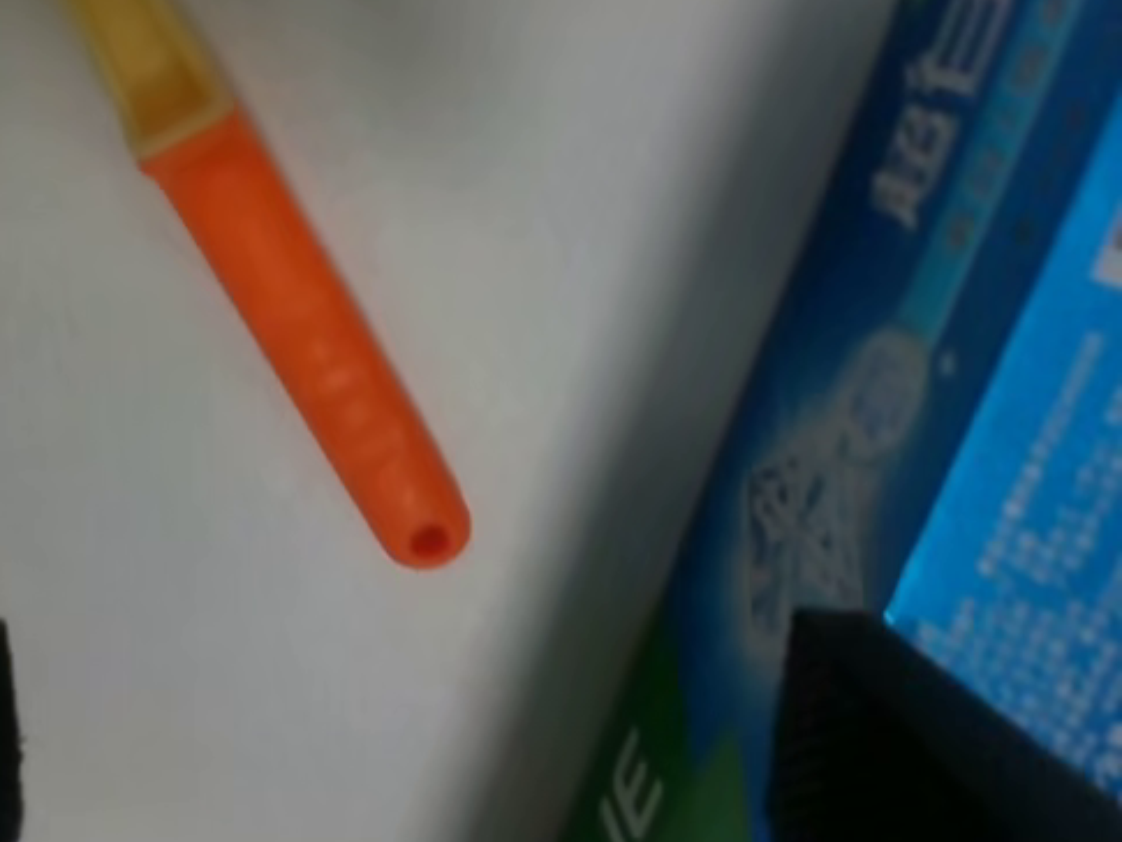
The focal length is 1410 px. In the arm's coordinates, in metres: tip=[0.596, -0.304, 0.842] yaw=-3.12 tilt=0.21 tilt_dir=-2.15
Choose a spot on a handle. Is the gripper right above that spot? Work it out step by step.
Handle: pixel (315, 359)
Spot straight below the gripper: (315, 440)
Error right in the picture ≈ 0.000 m
Error up in the picture ≈ 0.013 m
Picture right, in the arm's axes = (cos(yaw), sin(yaw)) = (cos(-3.12), sin(-3.12)) = (-1.000, -0.022)
Picture up, in the arm's axes = (-sin(yaw), cos(yaw)) = (0.022, -1.000)
Move = error right · picture right + error up · picture up = 0.000 · (-1.000, -0.022) + 0.013 · (0.022, -1.000) = (0.000, -0.013) m
New position = tip + move = (0.596, -0.304) + (0.000, -0.013) = (0.596, -0.317) m
Distance to move = √(0.000² + (-0.013)²) = 0.013 m
Lined up (within 0.02 m)? 0.013 < 0.02, so yes
